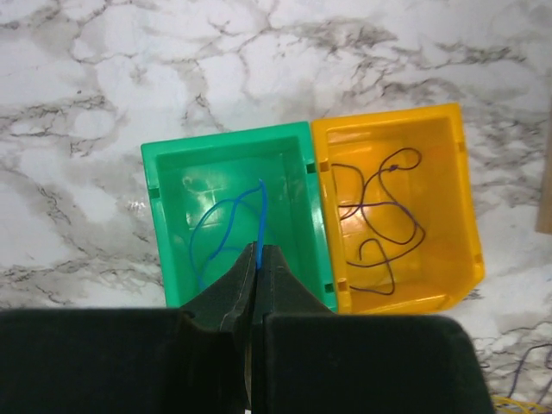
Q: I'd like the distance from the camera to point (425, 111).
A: 256mm
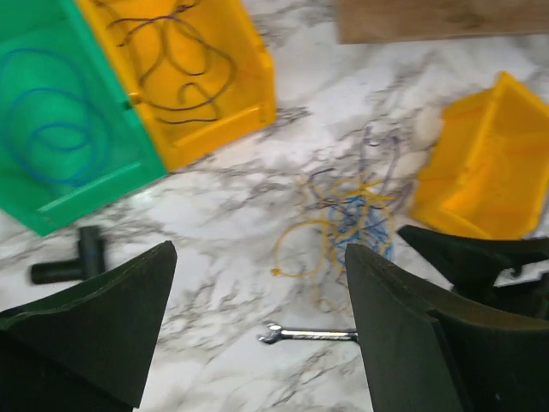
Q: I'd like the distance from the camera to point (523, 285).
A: 273mm
